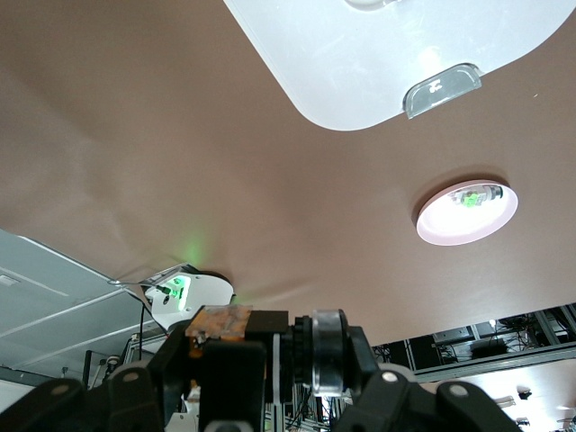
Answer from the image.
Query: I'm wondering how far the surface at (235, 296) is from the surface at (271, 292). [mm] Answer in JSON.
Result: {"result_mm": 94}
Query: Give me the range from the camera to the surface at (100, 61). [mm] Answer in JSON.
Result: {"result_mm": 421}
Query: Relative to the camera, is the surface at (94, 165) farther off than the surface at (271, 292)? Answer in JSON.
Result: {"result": false}
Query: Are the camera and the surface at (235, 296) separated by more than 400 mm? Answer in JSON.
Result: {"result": true}
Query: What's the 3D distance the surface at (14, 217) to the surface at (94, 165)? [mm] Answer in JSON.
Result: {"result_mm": 227}
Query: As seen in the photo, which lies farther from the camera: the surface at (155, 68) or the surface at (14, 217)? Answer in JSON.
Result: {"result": "surface at (14, 217)"}
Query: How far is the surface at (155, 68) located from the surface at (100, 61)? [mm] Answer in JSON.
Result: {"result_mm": 64}
